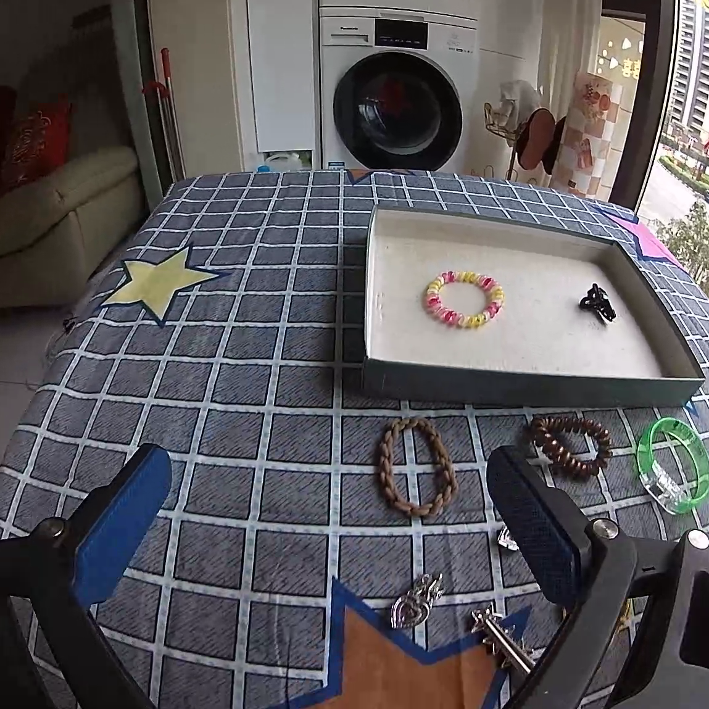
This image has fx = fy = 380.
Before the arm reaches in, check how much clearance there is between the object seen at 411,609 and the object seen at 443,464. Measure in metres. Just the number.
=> 0.033
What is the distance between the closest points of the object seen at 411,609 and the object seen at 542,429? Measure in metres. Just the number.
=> 0.095
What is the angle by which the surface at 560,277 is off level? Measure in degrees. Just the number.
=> 1
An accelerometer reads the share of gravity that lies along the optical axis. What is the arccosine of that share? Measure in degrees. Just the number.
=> 42
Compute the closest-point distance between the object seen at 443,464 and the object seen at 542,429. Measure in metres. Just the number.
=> 0.055
